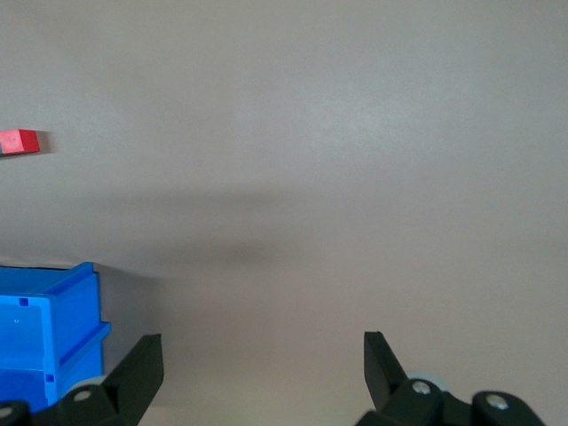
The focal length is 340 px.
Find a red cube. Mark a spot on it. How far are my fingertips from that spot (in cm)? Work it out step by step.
Where the fingertips would meet: pixel (263, 339), depth ~ 16.4 cm
Red cube: pixel (20, 141), depth ~ 54.4 cm
Ahead = object depth - fingertip depth = 54.4 - 16.4 = 38.0 cm
Right of the fingertips ~ -41.4 cm
Down from the fingertips ~ -17.6 cm
Total distance = sqrt(ahead**2 + right**2 + down**2) = sqrt(38.0**2 + (-41.4)**2 + (-17.6)**2) = 58.9 cm
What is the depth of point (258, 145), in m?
0.563
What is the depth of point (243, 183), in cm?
57.6
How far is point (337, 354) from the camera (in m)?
0.627
